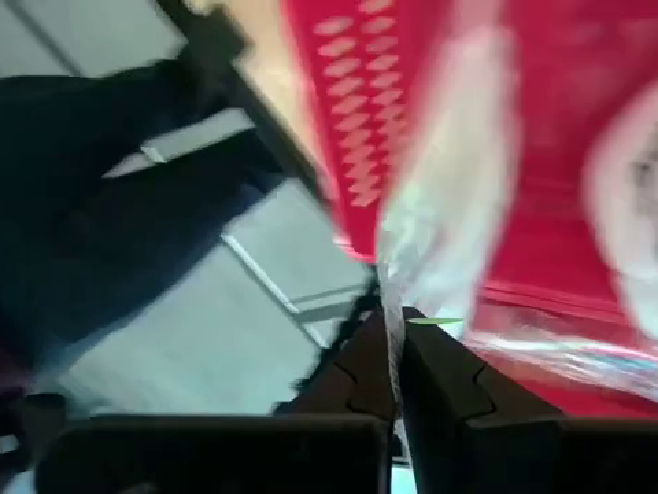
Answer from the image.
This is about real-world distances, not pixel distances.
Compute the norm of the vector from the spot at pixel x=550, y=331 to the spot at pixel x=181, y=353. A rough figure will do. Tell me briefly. Close to 2798 millimetres.
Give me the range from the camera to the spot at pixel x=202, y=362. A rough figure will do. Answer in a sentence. That's 2674 millimetres.
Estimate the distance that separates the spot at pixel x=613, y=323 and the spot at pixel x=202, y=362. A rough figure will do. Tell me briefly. Just about 2744 millimetres.
